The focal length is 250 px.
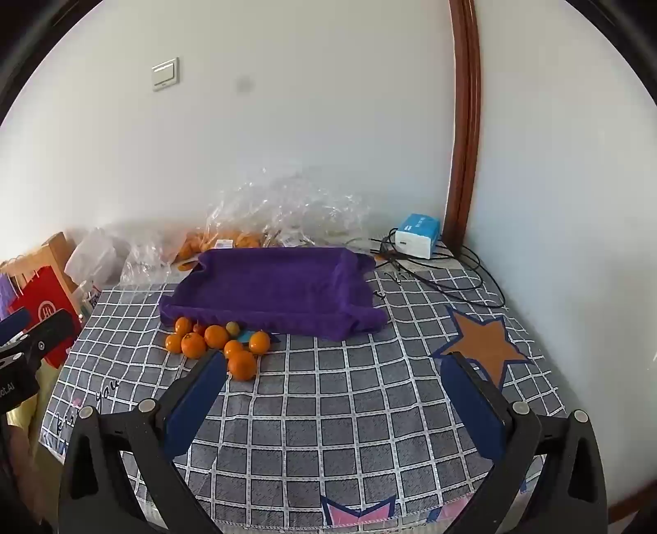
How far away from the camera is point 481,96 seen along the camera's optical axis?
441mm

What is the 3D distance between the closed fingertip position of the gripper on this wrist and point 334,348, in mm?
249

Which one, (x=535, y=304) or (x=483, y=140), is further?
(x=483, y=140)

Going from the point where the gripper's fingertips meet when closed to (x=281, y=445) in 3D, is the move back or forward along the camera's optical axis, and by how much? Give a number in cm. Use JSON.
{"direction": "forward", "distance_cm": 11.7}

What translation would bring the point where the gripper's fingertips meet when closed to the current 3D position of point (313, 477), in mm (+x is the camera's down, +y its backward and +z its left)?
(181, -87, 24)

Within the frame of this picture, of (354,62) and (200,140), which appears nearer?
(354,62)

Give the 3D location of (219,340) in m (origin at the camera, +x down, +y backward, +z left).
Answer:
(0.093, -0.352, 0.175)

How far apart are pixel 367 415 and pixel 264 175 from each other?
0.589m

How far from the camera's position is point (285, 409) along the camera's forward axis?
284mm

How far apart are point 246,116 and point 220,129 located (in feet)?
0.248

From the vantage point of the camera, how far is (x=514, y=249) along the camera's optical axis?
18.05 inches

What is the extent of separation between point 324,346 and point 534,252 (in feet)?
1.477

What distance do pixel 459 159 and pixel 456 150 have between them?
1.27 inches

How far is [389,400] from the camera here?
29.0 cm

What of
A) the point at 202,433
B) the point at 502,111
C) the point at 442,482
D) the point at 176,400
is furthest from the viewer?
the point at 502,111

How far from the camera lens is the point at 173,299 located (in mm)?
402

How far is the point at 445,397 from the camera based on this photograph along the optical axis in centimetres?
28.2

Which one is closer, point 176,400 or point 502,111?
point 176,400

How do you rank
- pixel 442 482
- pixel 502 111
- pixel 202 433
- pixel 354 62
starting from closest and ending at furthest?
1. pixel 442 482
2. pixel 202 433
3. pixel 502 111
4. pixel 354 62

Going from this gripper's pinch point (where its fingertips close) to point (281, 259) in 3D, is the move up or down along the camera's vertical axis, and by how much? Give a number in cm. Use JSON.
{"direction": "up", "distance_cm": 8.0}

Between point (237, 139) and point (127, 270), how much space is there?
430 mm

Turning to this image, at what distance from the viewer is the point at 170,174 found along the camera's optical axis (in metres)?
0.561

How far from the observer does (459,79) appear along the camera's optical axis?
451 millimetres

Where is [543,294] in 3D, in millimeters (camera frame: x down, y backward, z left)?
(29, -373, -413)

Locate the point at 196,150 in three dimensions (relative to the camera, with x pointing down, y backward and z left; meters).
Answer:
(-0.343, -0.540, 0.365)

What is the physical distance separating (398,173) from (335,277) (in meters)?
0.358

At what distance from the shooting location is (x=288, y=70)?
1.484ft
